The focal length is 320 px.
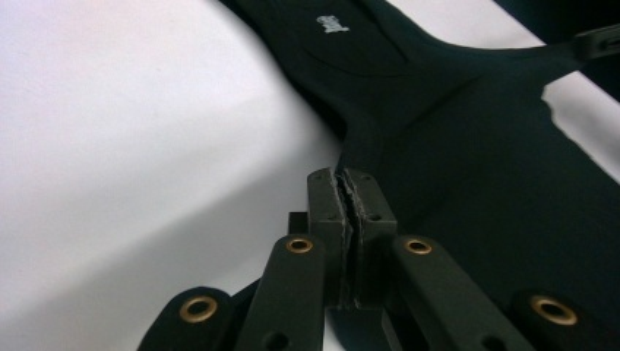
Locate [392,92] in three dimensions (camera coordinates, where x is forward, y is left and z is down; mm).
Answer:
(276, -72, -72)

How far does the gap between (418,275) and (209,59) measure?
0.210 meters

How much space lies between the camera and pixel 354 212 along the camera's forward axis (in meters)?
0.084

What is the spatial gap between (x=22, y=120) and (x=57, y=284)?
85mm

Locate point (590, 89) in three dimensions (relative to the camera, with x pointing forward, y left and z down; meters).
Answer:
(0.471, -0.419, -0.129)

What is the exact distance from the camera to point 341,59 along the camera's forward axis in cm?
27.7

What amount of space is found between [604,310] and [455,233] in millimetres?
132

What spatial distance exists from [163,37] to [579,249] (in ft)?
1.208

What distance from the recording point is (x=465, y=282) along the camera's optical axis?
0.061 meters

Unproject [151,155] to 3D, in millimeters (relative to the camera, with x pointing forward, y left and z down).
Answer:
(168, 84, -11)

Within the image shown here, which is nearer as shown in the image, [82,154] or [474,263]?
[82,154]

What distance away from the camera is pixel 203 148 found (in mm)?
181

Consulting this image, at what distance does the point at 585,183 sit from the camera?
0.317 metres

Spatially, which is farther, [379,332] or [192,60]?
[192,60]

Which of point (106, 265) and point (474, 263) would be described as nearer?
point (106, 265)

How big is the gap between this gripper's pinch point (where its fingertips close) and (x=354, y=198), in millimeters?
24

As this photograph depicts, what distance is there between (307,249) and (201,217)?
0.343 ft

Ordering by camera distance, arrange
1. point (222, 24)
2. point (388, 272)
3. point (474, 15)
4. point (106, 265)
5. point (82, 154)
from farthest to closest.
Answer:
point (474, 15), point (222, 24), point (82, 154), point (106, 265), point (388, 272)

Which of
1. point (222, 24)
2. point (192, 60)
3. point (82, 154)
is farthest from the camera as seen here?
point (222, 24)

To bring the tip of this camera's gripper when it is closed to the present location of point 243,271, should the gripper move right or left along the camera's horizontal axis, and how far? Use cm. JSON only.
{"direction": "left", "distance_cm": 4.2}

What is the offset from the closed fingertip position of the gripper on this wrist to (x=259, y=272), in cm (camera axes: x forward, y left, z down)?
(4.2, 3.4, 4.0)

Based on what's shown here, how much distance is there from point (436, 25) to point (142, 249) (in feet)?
1.356

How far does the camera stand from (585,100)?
1.456 feet

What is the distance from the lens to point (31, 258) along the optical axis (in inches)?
4.98

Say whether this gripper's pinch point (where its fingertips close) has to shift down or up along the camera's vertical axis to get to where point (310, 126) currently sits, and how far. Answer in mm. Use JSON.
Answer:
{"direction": "up", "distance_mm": 42}

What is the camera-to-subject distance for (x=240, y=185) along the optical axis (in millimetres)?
177

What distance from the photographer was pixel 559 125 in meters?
0.374
